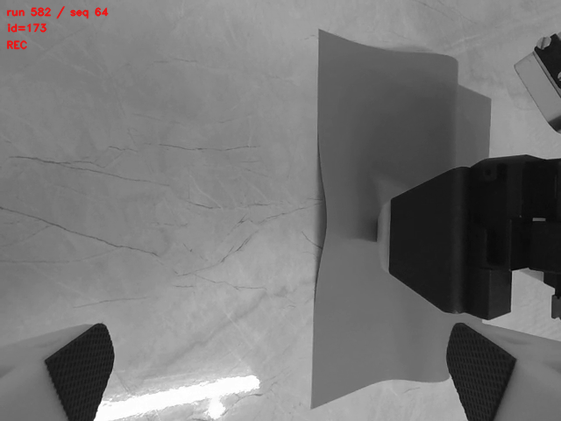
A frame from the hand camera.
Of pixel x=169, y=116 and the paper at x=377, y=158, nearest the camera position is pixel x=169, y=116.
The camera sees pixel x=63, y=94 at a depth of 4.4 inches.
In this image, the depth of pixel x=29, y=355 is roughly 2.8 inches.
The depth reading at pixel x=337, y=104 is 7.1 inches.
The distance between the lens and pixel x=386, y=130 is 8.0 inches.
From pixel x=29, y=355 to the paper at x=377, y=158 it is 7.1 inches.
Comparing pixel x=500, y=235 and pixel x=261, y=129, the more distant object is pixel x=261, y=129.
